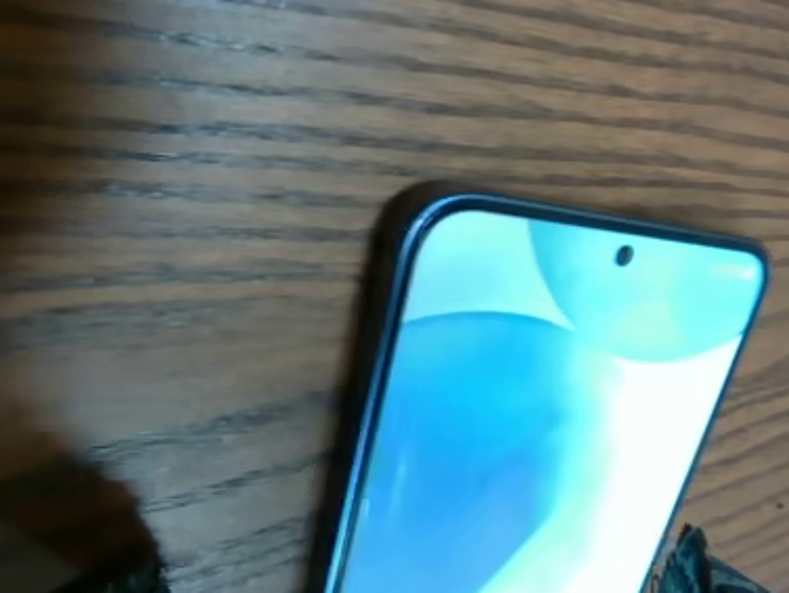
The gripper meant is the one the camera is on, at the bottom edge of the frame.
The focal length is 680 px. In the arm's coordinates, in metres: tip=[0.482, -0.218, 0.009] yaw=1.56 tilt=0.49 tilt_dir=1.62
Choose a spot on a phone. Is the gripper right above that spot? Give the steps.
Phone: at (559, 317)
Spot straight below the gripper: (382, 536)
Offset right in the picture: about 0.030 m
Offset up in the picture: about 0.030 m
Picture right, in the arm's axes = (cos(yaw), sin(yaw)) = (cos(1.56), sin(1.56)) = (0.011, 1.000)
Picture up, in the arm's axes = (-sin(yaw), cos(yaw)) = (-1.000, 0.011)
Move = offset right * picture right + offset up * picture up = 0.030 * (0.011, 1.000) + 0.030 * (-1.000, 0.011) = (-0.030, 0.030) m
New position = tip + move = (0.482, -0.218) + (-0.030, 0.030) = (0.452, -0.188) m
Distance to move = sqrt((-0.030)^2 + 0.030^2) = 0.042 m
Lined up (within 0.02 m)? 0.042 >= 0.02, so no
